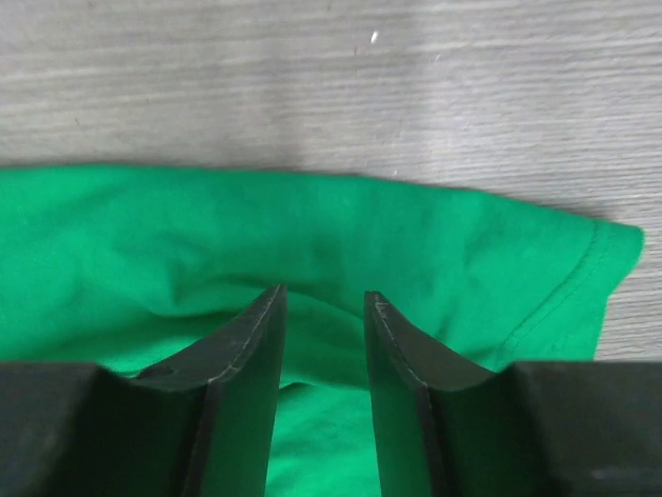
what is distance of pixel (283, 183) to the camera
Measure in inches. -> ~6.6 inches.
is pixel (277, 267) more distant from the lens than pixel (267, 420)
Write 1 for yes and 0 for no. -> 1
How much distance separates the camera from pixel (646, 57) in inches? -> ~6.7 inches.
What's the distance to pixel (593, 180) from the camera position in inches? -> ~7.3 inches.
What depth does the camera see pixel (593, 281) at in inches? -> ~6.9 inches.
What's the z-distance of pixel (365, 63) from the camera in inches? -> ~6.5 inches.
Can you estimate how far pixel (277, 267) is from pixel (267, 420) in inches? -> ~2.9 inches.
